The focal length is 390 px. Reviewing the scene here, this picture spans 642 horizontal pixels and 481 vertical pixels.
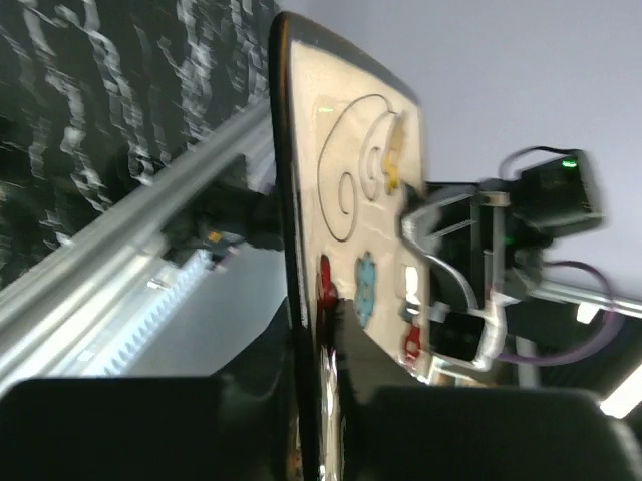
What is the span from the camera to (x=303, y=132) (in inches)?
3.93

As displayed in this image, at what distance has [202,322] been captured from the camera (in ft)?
1.923

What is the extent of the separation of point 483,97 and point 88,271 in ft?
1.969

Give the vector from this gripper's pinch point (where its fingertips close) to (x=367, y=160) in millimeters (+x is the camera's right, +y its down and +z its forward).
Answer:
(20, -53, 11)

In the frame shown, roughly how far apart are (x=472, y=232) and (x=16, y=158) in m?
0.330

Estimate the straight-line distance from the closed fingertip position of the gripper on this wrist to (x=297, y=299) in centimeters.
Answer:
5.6

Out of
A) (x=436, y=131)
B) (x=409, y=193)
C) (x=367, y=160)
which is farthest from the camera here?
(x=436, y=131)

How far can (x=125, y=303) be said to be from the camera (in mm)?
409

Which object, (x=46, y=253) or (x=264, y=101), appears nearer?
(x=46, y=253)

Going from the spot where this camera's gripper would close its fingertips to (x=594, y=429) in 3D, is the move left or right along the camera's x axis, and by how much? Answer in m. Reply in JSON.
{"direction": "right", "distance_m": 0.024}

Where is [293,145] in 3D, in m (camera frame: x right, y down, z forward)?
(-0.007, -0.023, 0.092)

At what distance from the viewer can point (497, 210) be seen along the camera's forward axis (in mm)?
289

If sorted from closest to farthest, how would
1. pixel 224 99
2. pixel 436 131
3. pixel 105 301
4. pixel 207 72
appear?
pixel 105 301 < pixel 207 72 < pixel 224 99 < pixel 436 131

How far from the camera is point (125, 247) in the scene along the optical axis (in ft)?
1.293

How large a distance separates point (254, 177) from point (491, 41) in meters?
0.416

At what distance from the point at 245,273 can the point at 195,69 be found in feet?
1.193

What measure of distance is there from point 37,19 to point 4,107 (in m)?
0.065

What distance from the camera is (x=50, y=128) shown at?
289 millimetres

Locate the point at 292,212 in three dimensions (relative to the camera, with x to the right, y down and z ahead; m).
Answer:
(-0.007, -0.007, 0.093)

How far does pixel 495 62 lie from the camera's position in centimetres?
58.7

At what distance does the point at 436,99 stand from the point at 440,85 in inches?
0.91

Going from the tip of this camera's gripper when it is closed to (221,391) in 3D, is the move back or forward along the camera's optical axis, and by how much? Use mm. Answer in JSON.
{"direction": "back", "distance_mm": 107}

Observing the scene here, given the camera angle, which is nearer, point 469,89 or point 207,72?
point 207,72

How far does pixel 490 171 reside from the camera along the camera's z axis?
69.1 centimetres

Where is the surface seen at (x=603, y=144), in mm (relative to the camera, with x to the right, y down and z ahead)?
(442, -157, 608)

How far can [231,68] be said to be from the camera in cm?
51.3

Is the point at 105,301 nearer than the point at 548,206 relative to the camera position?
No
